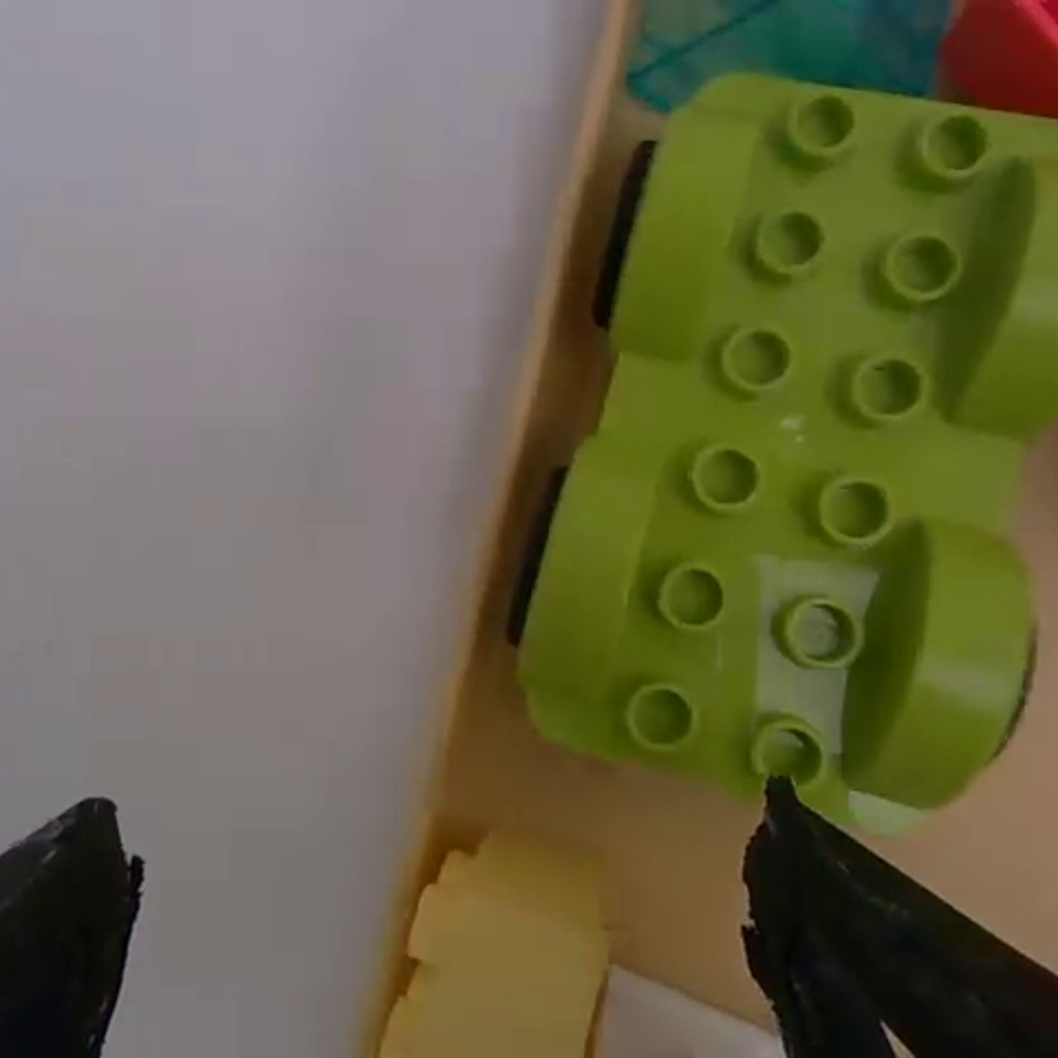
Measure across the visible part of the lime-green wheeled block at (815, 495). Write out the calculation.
Actual size ≈ 9.6 cm
Opposite edges: (741, 793), (914, 100)
Size in pixels = √((914 − 741)² + (793 − 100)²) = 714 px
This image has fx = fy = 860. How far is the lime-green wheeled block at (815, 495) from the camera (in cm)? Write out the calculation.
Depth = focal length × actual size ÷ size in pixels = 860 × 9.6 ÷ 714 = 11.6 cm
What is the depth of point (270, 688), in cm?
15.1
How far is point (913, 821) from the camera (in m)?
0.114
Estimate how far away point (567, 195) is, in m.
0.133
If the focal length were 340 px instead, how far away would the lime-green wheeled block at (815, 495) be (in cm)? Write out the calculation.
Depth = focal length × actual size ÷ size in pixels = 340 × 9.6 ÷ 714 = 4.6 cm
